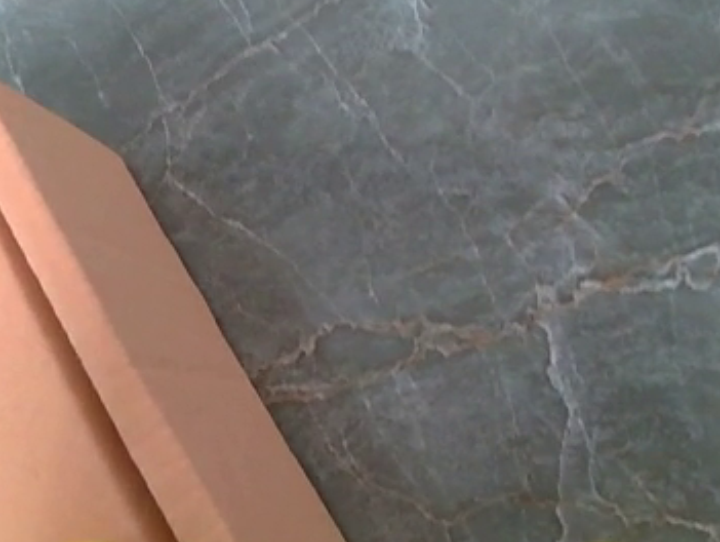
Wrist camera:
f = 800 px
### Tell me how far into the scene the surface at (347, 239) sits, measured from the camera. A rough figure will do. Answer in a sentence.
It's 13 cm away.

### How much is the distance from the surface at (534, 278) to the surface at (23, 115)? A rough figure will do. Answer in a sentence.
I get 8 cm.

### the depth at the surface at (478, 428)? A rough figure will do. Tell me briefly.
Around 12 cm.

